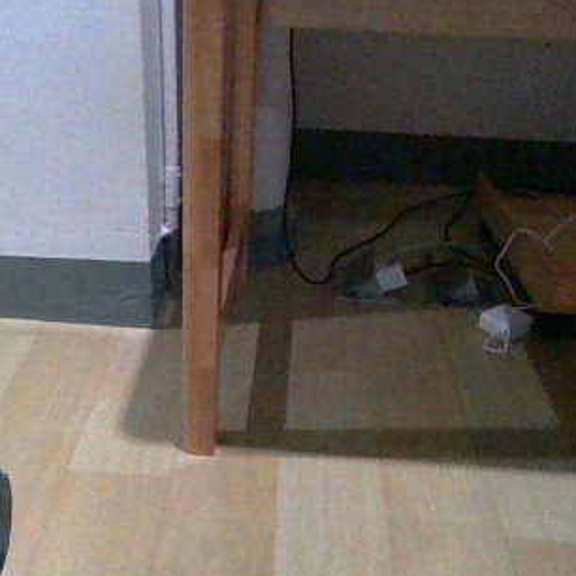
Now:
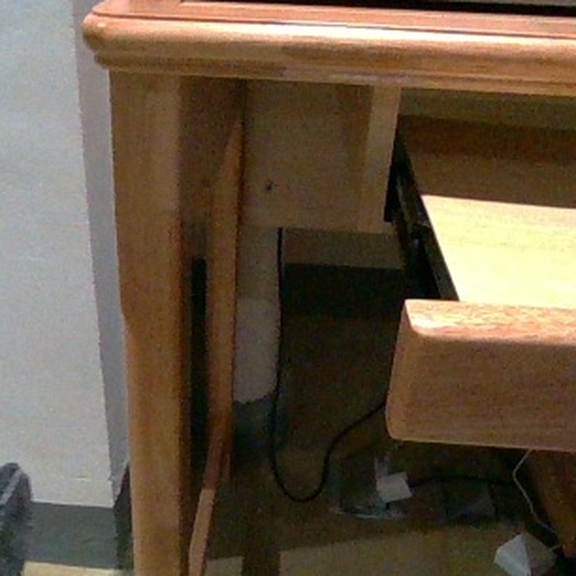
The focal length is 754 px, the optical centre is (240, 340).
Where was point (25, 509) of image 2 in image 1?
on the gripper
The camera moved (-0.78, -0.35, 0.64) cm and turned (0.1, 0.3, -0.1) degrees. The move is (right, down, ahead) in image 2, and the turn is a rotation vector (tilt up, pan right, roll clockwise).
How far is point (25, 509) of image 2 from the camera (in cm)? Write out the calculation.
In image 1: it moves with the camera, so can't triangulate
Estimated depth ≈ 10.0 cm
